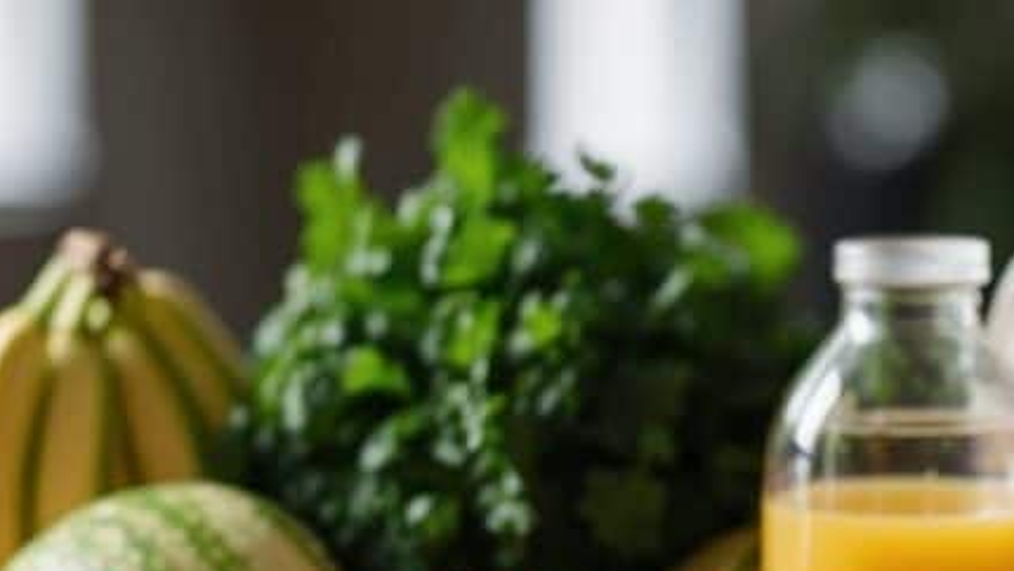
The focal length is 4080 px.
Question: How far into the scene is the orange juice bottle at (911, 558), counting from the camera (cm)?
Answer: 119.0 centimetres

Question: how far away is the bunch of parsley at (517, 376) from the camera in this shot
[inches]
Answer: 52.4 inches

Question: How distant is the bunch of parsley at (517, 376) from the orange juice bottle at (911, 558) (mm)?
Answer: 191 millimetres

